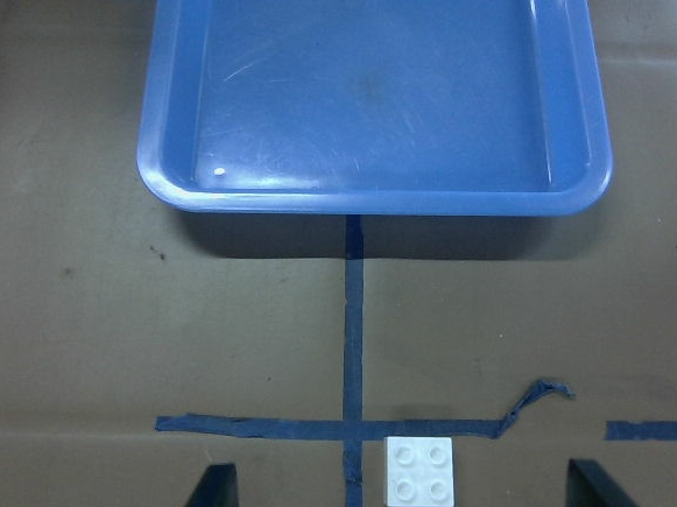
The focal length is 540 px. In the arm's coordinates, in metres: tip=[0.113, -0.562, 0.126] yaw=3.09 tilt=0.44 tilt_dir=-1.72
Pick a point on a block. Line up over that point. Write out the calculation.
Block: at (417, 460)
Spot straight below the gripper: (374, 476)
Offset right in the image ≈ 0.021 m
Offset up in the image ≈ 0.007 m
Image right, in the arm's axes = (cos(yaw), sin(yaw)) = (cos(3.09), sin(3.09)) = (-0.999, 0.052)
Image up, in the arm's axes = (-sin(yaw), cos(yaw)) = (-0.052, -0.999)
Move = offset right · image right + offset up · image up = 0.021 · (-0.999, 0.052) + 0.007 · (-0.052, -0.999) = (-0.021, -0.006) m
New position = tip + move = (0.113, -0.562) + (-0.021, -0.006) = (0.092, -0.568) m
Distance to move = √((-0.021)² + (-0.006)²) = 0.022 m
Lined up before moving (within 0.02 m)? 0.022 ≥ 0.02, so no
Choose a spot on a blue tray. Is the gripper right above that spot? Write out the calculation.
Blue tray: at (435, 107)
Spot straight below the gripper: (374, 476)
Offset right in the image ≈ 0.045 m
Offset up in the image ≈ 0.221 m
Image right, in the arm's axes = (cos(yaw), sin(yaw)) = (cos(3.09), sin(3.09)) = (-0.999, 0.052)
Image up, in the arm's axes = (-sin(yaw), cos(yaw)) = (-0.052, -0.999)
Move = offset right · image right + offset up · image up = 0.045 · (-0.999, 0.052) + 0.221 · (-0.052, -0.999) = (-0.056, -0.218) m
New position = tip + move = (0.113, -0.562) + (-0.056, -0.218) = (0.057, -0.780) m
Distance to move = √((-0.056)² + (-0.218)²) = 0.225 m
Lined up (within 0.02 m)? 0.225 ≥ 0.02, so no
